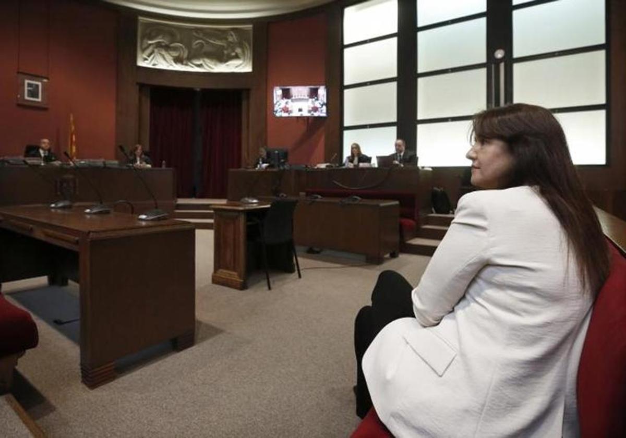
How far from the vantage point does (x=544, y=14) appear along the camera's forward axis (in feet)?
20.1

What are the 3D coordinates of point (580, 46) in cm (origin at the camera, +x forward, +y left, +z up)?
(587, -395, 255)

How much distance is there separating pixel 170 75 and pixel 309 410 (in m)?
8.60

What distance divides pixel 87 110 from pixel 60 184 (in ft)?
9.13

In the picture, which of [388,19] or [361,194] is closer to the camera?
[361,194]

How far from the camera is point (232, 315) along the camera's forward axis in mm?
2717

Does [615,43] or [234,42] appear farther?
[234,42]

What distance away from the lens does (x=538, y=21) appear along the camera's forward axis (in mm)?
6188

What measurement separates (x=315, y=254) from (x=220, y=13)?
21.8 feet

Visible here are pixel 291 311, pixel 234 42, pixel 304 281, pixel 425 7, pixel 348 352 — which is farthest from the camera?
pixel 234 42

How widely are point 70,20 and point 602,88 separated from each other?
30.1 ft

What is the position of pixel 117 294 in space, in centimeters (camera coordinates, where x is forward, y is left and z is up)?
(180, 89, -34)

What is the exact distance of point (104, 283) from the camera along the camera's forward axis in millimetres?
1755

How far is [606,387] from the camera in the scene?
2.10 ft

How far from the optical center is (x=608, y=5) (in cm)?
566

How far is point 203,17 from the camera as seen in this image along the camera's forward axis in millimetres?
8828

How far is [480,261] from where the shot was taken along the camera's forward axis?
30.5 inches

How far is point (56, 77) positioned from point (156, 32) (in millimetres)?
2272

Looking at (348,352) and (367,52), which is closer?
(348,352)

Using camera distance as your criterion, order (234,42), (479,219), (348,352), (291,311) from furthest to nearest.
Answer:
(234,42)
(291,311)
(348,352)
(479,219)

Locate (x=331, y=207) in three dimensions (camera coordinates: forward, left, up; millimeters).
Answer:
(4660, -217, 138)

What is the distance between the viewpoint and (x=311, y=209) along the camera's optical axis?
484cm

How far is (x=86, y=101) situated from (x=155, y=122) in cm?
145
